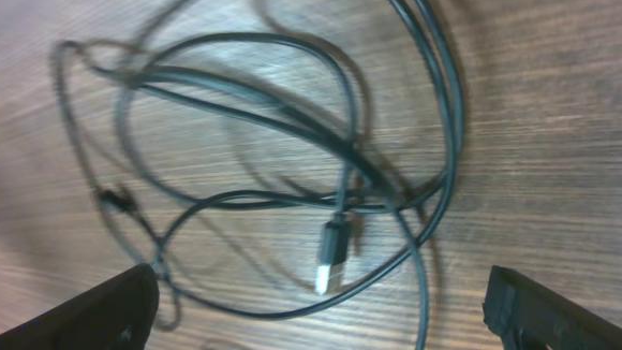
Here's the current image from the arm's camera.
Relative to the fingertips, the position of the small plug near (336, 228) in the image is higher.
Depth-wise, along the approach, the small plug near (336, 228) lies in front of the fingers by 4.1cm.
